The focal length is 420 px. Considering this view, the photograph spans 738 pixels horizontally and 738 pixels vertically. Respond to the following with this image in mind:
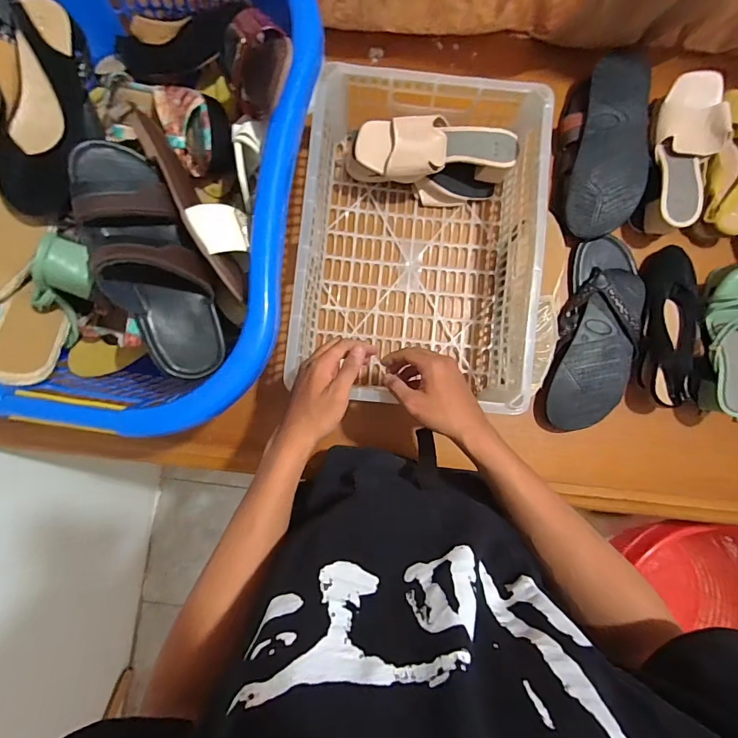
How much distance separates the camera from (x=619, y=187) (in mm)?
621

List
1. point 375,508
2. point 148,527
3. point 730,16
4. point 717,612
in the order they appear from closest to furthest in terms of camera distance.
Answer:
1. point 375,508
2. point 730,16
3. point 717,612
4. point 148,527

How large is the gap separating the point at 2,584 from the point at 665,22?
1.54 meters

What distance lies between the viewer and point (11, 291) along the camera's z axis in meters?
0.48

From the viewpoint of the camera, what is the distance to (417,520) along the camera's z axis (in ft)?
1.24

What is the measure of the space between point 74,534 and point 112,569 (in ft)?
0.78

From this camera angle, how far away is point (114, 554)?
1.23m

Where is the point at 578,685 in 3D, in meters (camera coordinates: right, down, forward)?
(0.110, 0.167, 0.220)

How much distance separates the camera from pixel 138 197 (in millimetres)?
452

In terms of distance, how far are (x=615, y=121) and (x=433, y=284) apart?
350 mm

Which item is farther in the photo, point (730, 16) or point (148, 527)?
point (148, 527)

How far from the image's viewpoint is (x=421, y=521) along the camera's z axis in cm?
37.8

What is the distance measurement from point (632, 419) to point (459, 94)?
2.134ft

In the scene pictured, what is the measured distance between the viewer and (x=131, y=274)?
1.391ft

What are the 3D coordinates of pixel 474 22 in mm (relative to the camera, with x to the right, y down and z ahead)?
(158, -520, 627)

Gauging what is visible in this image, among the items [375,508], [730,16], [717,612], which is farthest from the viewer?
[717,612]

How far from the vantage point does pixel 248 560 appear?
0.39 m

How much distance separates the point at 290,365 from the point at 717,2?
0.79 metres

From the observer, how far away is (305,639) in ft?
0.82

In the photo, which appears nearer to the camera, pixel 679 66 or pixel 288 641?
pixel 288 641

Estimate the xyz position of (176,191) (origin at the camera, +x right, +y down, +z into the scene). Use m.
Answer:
(-0.212, -0.195, 0.460)

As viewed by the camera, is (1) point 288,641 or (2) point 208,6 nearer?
(1) point 288,641

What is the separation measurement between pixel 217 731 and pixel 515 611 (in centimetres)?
20.0
